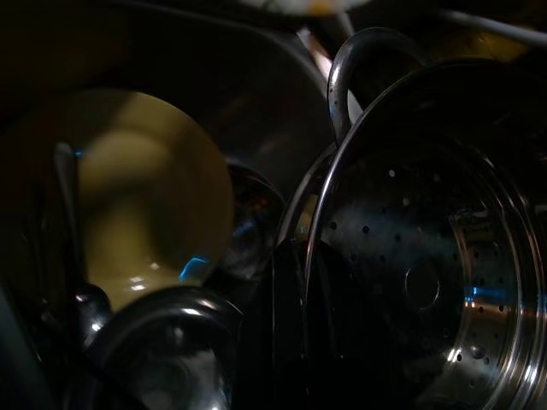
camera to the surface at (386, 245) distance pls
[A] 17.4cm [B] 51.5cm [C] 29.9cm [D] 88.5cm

[A] 17.4cm

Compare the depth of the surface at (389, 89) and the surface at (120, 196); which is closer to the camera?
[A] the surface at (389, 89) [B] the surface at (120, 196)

[A] the surface at (389, 89)

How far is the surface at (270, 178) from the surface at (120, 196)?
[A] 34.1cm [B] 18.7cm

[B] 18.7cm

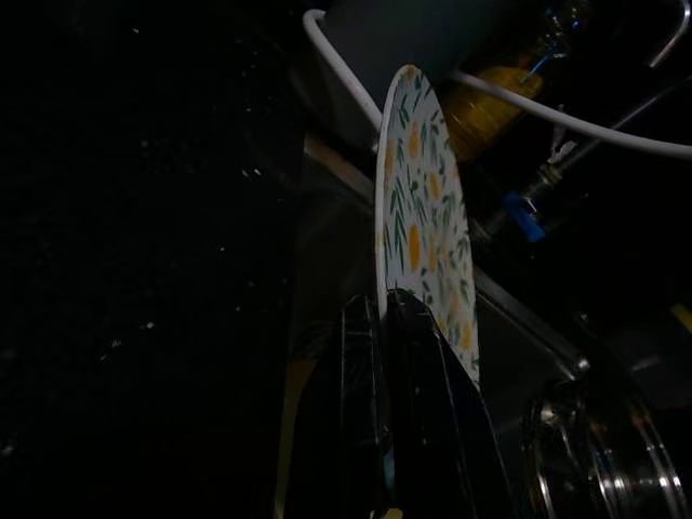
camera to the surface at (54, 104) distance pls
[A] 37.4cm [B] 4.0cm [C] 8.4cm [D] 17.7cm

[D] 17.7cm

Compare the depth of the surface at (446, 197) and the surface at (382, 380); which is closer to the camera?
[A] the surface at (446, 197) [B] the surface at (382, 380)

[B] the surface at (382, 380)

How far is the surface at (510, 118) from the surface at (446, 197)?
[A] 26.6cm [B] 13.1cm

[A] 26.6cm

